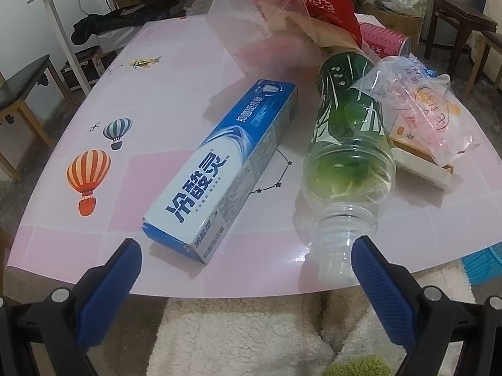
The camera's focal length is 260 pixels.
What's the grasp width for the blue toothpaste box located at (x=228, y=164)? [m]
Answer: 0.057 m.
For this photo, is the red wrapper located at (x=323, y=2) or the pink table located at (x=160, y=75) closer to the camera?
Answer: The red wrapper.
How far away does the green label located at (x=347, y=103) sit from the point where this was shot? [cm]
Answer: 20.3 cm.
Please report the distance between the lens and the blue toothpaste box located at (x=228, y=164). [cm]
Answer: 20.6 cm.
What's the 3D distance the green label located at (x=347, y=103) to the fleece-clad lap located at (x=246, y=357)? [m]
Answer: 0.229 m.
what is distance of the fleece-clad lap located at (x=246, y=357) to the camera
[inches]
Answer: 7.0 in.
